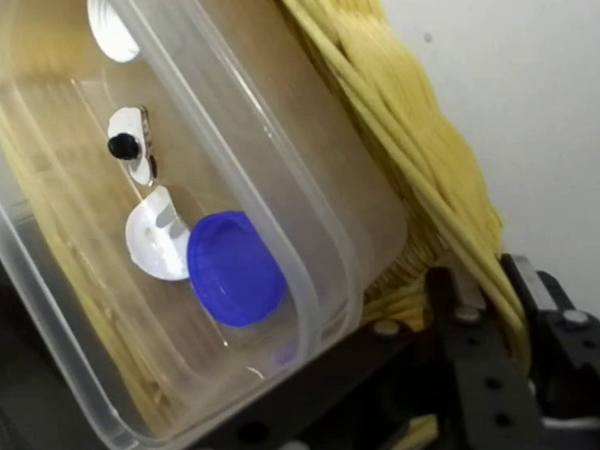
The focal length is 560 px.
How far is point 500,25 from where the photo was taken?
0.630 feet

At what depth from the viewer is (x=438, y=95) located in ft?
0.71

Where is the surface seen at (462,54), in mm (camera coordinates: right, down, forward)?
(61, -64, 204)

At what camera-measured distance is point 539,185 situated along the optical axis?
8.06 inches

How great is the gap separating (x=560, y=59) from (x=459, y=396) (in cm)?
14.2

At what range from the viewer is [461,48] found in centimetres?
20.3

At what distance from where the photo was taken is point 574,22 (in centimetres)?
17.8

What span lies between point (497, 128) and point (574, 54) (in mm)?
37

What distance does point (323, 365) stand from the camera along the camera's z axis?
112 millimetres

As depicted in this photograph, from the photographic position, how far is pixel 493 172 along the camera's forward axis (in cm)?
21.4

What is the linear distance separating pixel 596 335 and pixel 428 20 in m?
0.14

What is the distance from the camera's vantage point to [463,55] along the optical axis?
0.20 m

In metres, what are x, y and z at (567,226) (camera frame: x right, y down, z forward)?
(0.103, 0.000, 0.204)

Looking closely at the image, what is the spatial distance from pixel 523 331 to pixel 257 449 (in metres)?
0.07

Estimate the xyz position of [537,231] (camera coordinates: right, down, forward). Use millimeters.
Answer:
(94, 2, 211)

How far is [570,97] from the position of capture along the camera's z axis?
7.36 inches
